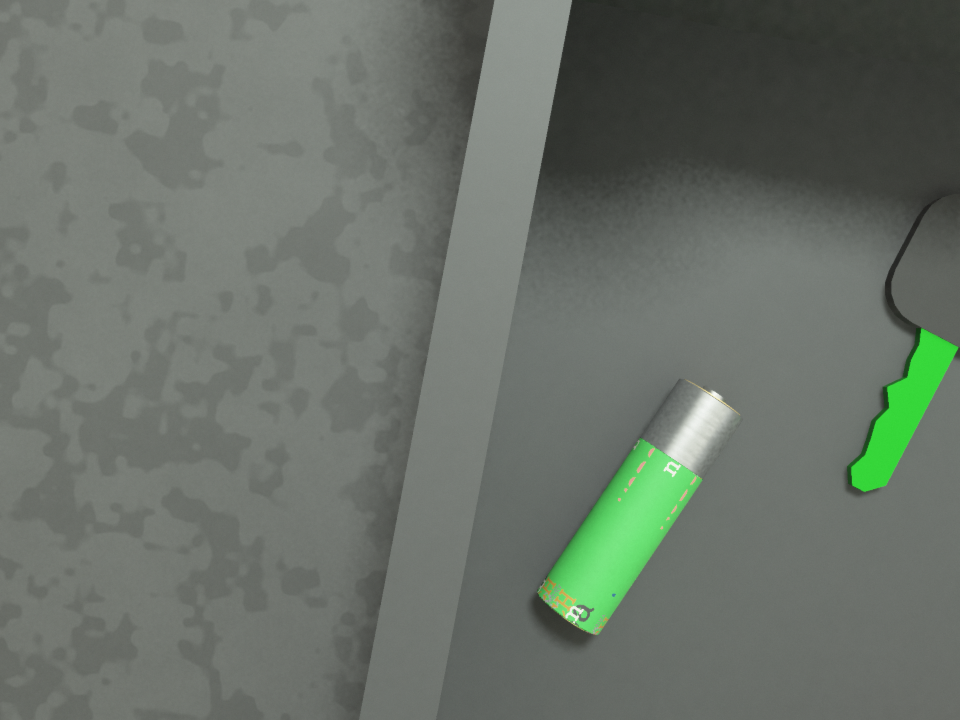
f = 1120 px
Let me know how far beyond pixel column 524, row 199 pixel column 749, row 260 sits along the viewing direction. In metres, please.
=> 0.072 m
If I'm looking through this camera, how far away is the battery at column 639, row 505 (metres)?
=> 0.207 m
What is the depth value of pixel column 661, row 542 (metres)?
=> 0.221 m
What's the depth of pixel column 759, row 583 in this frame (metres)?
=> 0.221 m
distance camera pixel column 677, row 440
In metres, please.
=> 0.207 m
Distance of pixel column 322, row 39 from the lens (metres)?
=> 0.223 m
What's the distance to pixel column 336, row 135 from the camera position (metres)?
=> 0.224 m
